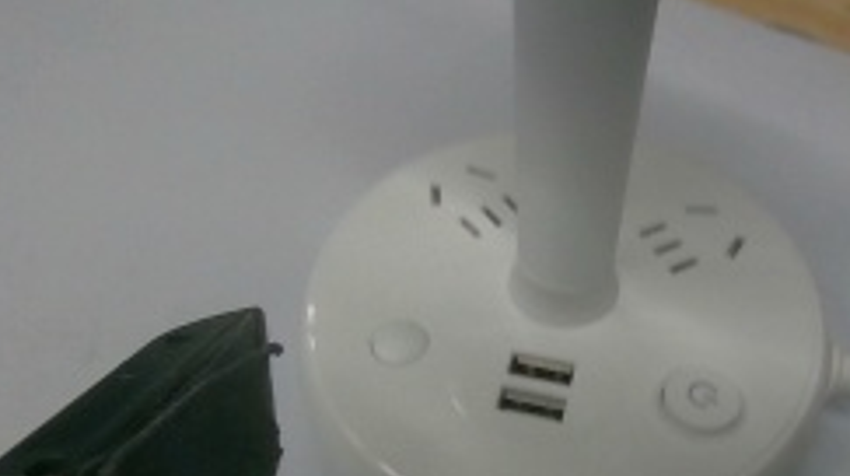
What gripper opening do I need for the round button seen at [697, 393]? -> 1.6 cm.
